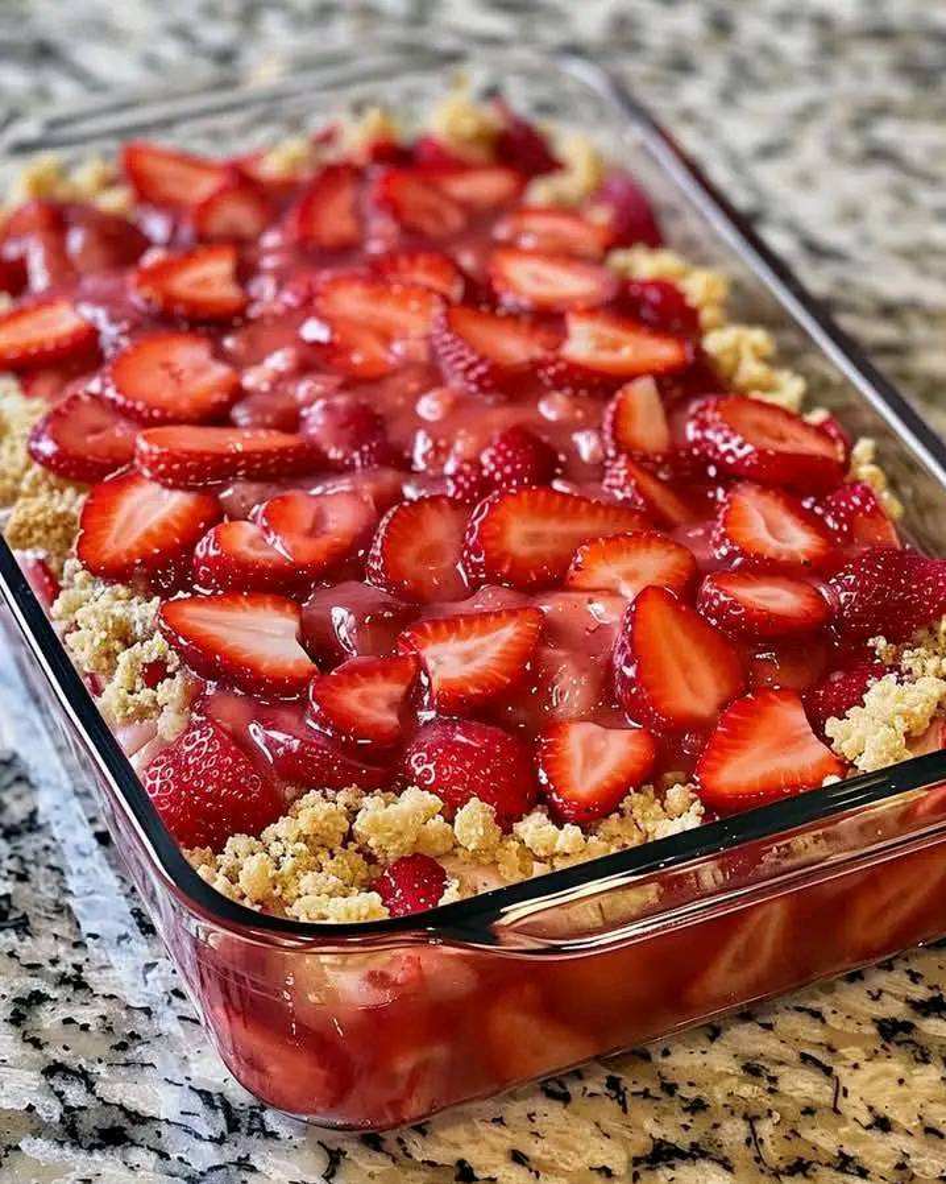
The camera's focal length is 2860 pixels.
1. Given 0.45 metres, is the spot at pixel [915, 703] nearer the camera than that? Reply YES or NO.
NO
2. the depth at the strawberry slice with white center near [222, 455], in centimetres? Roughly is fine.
about 63 centimetres
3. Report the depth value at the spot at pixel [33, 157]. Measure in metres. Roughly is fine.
about 0.76 metres
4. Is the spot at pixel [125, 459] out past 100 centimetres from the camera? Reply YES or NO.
NO
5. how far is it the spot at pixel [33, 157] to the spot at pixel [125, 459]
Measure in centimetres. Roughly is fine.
about 15 centimetres
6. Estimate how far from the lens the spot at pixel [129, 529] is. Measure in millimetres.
about 613 millimetres
